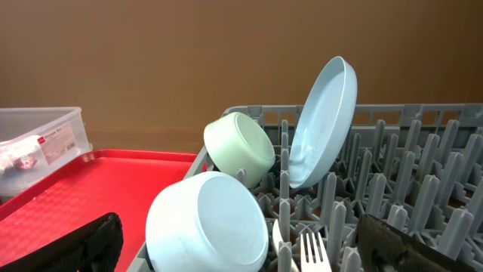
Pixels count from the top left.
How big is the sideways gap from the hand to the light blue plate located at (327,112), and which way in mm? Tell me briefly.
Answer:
Looks like 132 millimeters right.
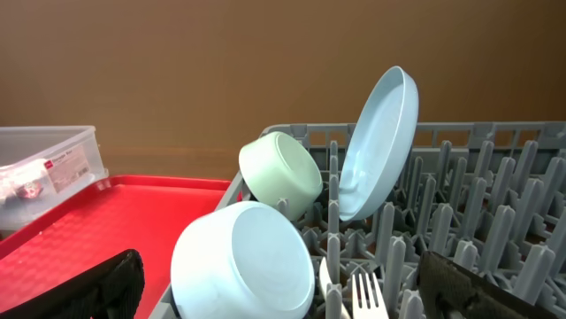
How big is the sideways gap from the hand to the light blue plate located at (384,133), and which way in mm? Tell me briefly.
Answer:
Looks like 132 millimeters right.
